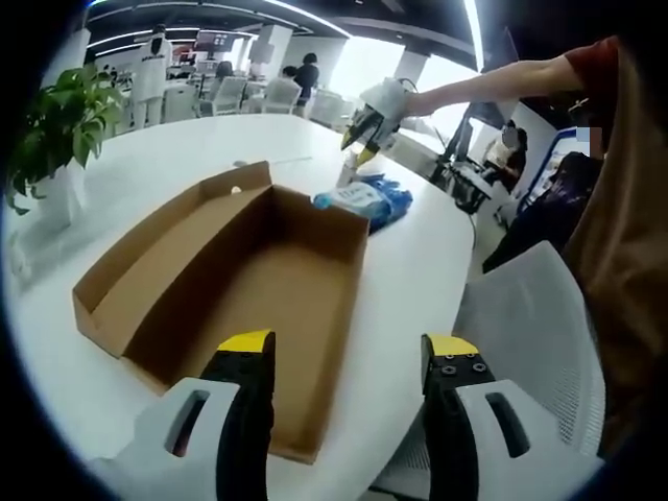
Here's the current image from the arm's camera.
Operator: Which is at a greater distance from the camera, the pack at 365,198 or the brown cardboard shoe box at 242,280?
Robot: pack
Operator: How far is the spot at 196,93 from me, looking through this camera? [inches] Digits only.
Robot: 76.1
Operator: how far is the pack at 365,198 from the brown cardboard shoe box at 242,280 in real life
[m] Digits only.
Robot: 0.263
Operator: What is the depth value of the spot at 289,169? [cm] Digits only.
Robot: 56.0
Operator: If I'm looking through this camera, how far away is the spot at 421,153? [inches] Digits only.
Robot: 85.8
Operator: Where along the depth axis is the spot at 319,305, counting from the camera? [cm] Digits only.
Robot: 28.3
